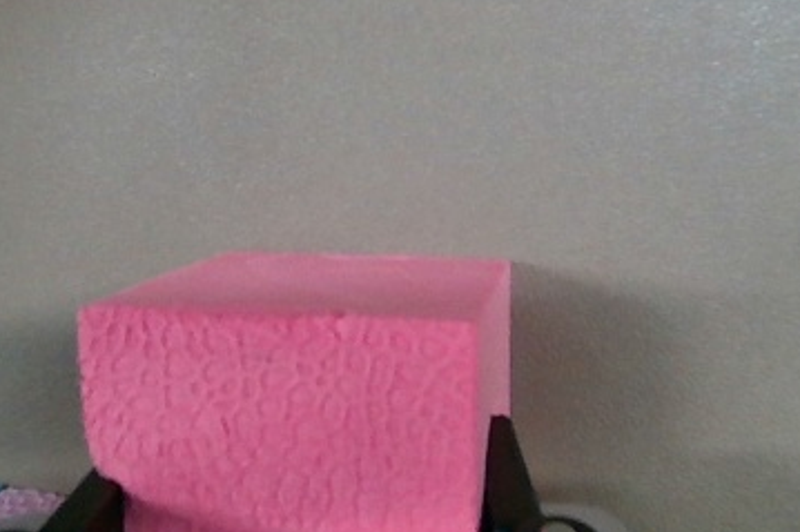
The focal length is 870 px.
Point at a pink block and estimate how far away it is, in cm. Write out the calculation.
Pixel: (288, 408)
Opposite edges: (94, 459), (482, 459)
Apparent size = 482 - 94 = 388 px
Real size: about 5.6 cm
Depth = focal length * real size / apparent size = 870 * 5.6 / 388 = 12.6 cm
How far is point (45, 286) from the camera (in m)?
0.197
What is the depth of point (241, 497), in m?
0.119
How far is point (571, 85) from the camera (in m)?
0.169
